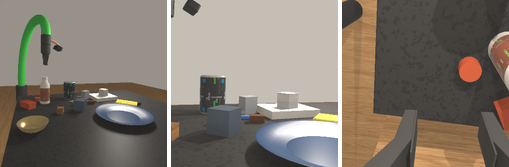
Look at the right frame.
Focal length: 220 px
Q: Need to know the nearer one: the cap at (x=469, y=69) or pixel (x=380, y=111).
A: The cap at (x=469, y=69).
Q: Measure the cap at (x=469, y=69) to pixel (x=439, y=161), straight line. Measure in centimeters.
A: They're about 28.9 centimeters apart.
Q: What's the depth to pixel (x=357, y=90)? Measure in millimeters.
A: Around 1185 millimeters.
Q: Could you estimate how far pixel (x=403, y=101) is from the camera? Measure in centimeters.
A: Looks like 36.3 centimeters.
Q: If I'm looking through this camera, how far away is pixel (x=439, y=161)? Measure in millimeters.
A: Roughly 513 millimeters.
